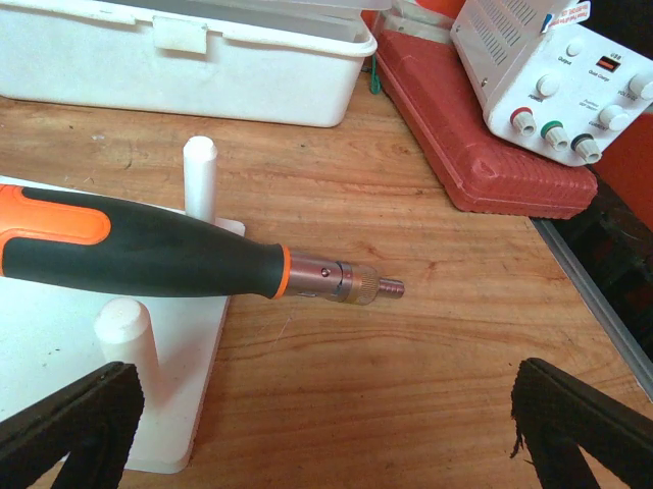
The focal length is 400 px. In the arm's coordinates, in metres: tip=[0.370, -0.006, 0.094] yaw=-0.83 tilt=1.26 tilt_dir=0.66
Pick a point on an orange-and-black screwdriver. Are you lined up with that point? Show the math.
Orange-and-black screwdriver: at (73, 239)
Where the gripper would land if lowered vertically: (279, 471)
Offset right in the picture ≈ -0.086 m
Offset up in the picture ≈ 0.051 m
Picture right, in the arm's axes = (cos(yaw), sin(yaw)) = (cos(-0.83), sin(-0.83)) = (0.675, -0.738)
Picture up, in the arm's axes = (-sin(yaw), cos(yaw)) = (0.738, 0.675)
Move = offset right · picture right + offset up · picture up = -0.086 · (0.675, -0.738) + 0.051 · (0.738, 0.675) = (-0.020, 0.098) m
Target = tip + move = (0.370, -0.006) + (-0.020, 0.098) = (0.350, 0.092) m
Distance to move = √((-0.020)² + 0.098²) = 0.100 m
Lined up (within 0.02 m)? 0.100 ≥ 0.02, so no
